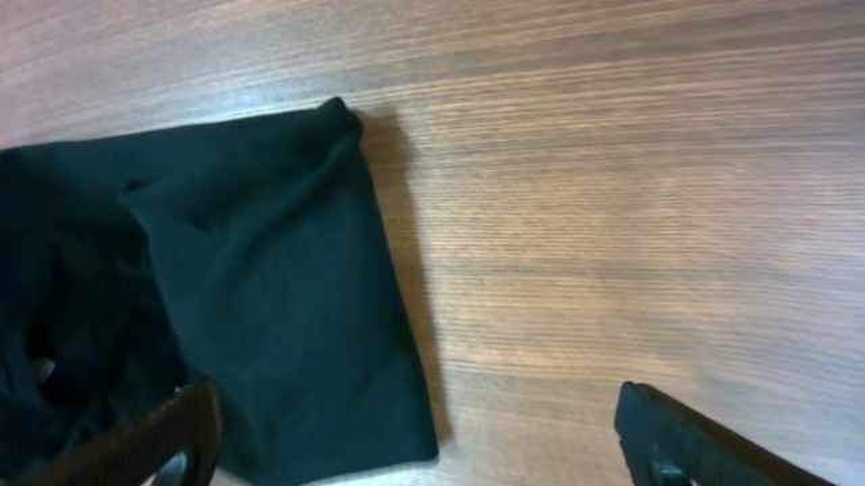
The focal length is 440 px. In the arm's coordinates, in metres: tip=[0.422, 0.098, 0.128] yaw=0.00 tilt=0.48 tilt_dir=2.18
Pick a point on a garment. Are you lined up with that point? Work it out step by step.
Garment: at (196, 265)
Where the gripper would land: (503, 301)
Offset right in the picture ≈ -0.178 m
Offset up in the picture ≈ 0.013 m
Picture right, in the arm's axes = (cos(yaw), sin(yaw)) = (cos(0.00), sin(0.00)) = (1.000, 0.000)
Picture up, in the arm's axes = (-sin(yaw), cos(yaw)) = (0.000, 1.000)
Move = offset right * picture right + offset up * picture up = -0.178 * (1.000, 0.000) + 0.013 * (0.000, 1.000) = (-0.178, 0.013) m
Goal = tip + move = (0.422, 0.098) + (-0.178, 0.013) = (0.244, 0.111) m
Length of the move = sqrt((-0.178)^2 + 0.013^2) = 0.178 m
Lined up (within 0.02 m)? 0.178 >= 0.02, so no
